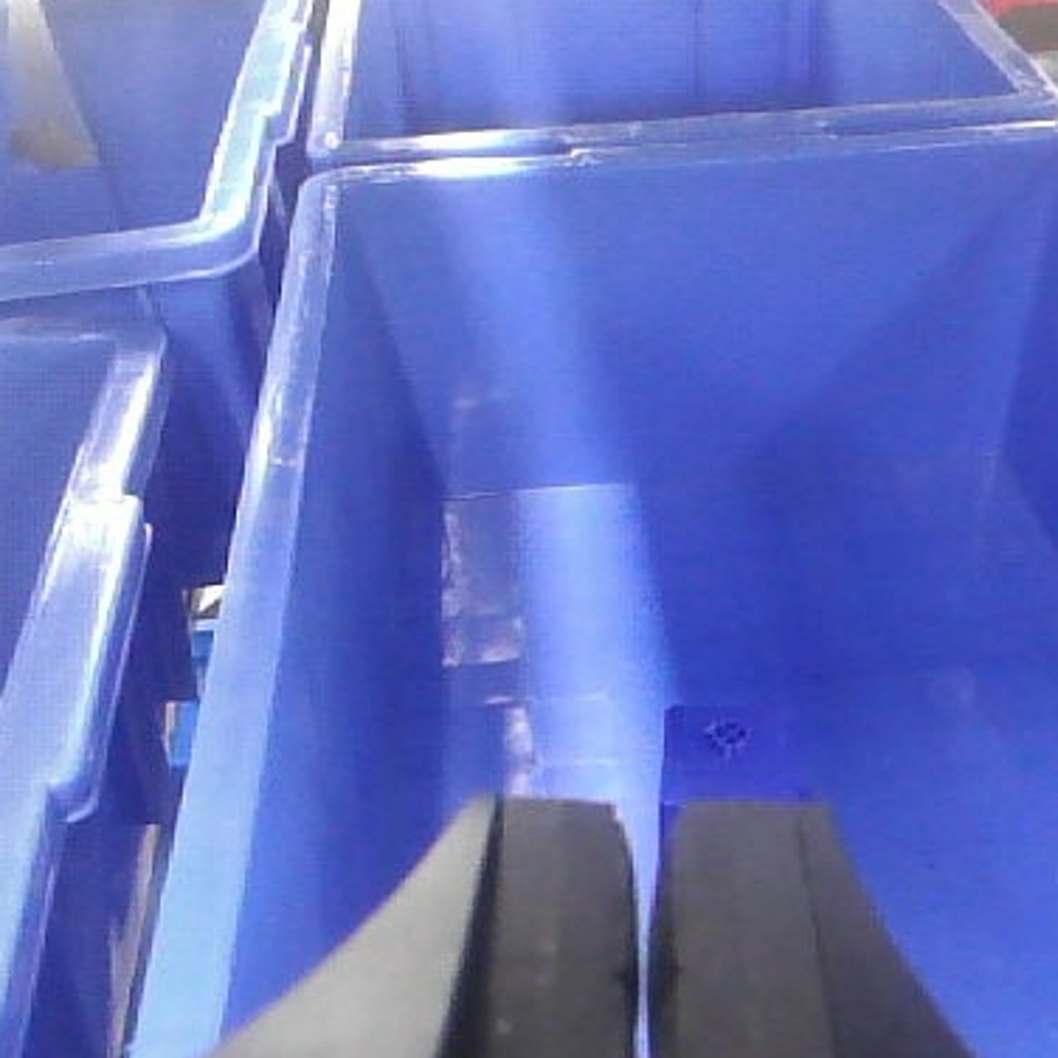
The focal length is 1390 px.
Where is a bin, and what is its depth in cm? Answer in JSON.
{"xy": [482, 57], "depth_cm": 102.3}
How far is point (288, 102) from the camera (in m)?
0.628
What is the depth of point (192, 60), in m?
0.774
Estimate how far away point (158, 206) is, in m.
0.807
